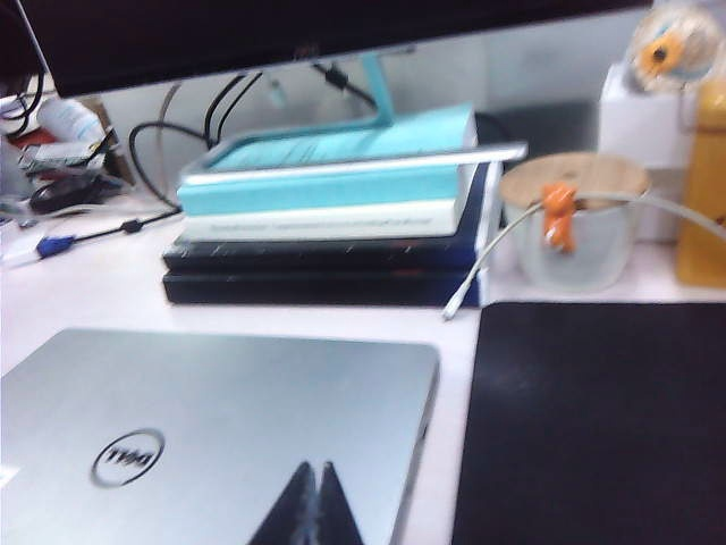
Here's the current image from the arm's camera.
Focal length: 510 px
From this vantage point, how far off is the small figurine @ (558, 195)? (Unit: cm) Format: JSON
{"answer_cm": 33.6}
Is the lid @ (585, 170) less than 15 centimetres from where the fingers end? Format: JSON
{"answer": false}
Align with the small figurine @ (558, 195): left or right? Format: JSON
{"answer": "right"}
Forward gap along the gripper's pointing direction between gripper tips and the round logo @ (132, 454)? (Unit: cm) Format: JSON
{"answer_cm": 13.5}
What's the horizontal offset of the round logo @ (132, 454) from the tool tip in this view? (Unit: cm) Format: JSON Use signs: + is right.
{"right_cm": -13.1}
